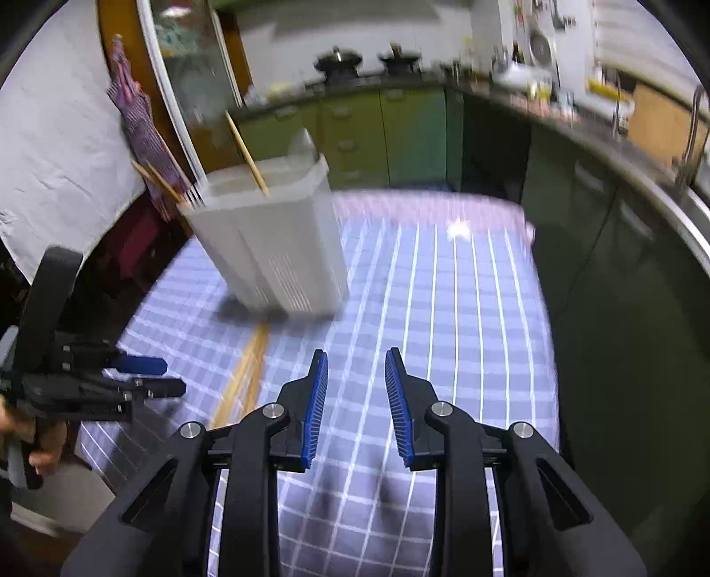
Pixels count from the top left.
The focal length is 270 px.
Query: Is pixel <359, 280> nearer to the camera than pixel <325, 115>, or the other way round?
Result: Pixel <359, 280>
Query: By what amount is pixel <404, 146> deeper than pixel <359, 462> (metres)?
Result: 1.37 m
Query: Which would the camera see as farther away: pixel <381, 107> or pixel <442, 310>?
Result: Pixel <381, 107>
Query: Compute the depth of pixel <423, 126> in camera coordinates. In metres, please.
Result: 1.45 m
